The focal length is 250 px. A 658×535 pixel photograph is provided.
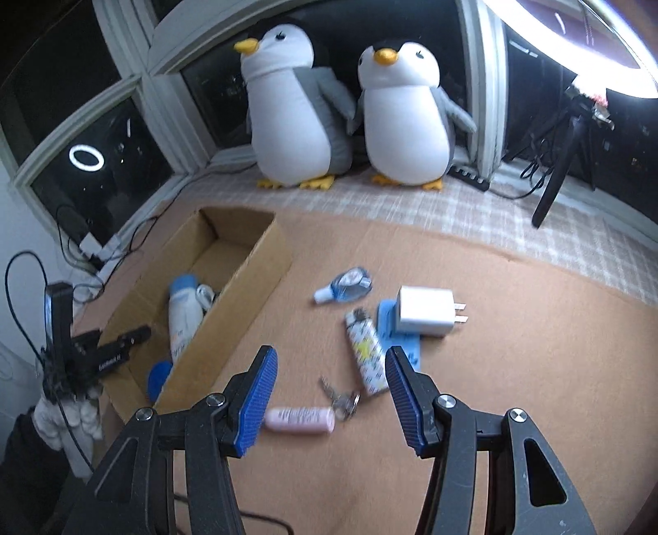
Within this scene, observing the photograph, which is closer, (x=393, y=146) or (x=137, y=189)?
(x=393, y=146)

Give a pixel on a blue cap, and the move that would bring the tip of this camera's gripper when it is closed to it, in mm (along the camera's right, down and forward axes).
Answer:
[184,282], offset (-187, -41, 155)

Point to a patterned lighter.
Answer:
(366, 354)

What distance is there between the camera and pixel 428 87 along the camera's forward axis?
0.215 m

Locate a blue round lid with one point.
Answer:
[161,377]

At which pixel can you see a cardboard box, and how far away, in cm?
(247, 284), 23.0 cm

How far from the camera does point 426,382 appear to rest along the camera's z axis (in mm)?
85

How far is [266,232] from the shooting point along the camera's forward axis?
0.769 ft

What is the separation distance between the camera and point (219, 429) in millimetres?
65

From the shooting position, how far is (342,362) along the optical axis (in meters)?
0.214

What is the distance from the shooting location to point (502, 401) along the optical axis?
156mm

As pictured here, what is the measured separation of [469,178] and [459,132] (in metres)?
0.101

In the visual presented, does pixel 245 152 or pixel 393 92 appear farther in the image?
pixel 245 152

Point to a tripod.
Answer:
[559,165]

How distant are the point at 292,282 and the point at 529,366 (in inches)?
10.12

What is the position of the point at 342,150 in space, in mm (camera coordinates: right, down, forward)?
(18, -203, 344)

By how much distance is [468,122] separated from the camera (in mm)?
230

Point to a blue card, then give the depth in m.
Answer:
[399,338], 0.208 m

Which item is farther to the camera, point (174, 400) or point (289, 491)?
point (174, 400)

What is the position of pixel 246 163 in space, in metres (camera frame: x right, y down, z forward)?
(-0.199, -0.291, 0.533)

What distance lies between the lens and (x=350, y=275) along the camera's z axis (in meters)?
0.246

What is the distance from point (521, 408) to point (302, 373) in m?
0.197

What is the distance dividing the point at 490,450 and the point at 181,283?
0.335 metres
